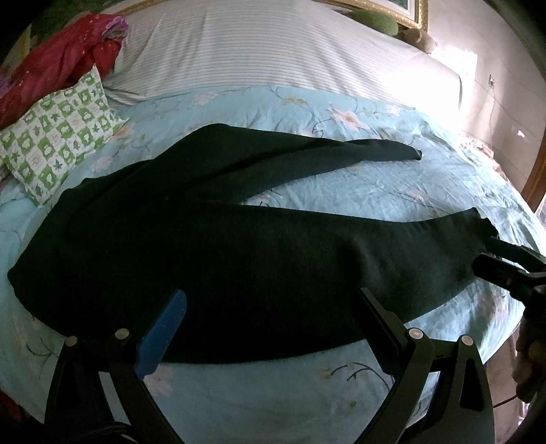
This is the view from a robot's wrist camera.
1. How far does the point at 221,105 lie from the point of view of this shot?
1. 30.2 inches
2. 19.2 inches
2
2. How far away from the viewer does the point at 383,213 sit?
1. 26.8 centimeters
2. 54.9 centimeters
1
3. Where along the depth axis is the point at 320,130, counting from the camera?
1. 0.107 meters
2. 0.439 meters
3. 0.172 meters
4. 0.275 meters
2
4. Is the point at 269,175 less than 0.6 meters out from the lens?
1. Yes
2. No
1
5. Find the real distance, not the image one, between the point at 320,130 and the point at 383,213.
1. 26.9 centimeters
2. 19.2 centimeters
1
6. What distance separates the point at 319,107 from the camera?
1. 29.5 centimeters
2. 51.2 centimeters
2
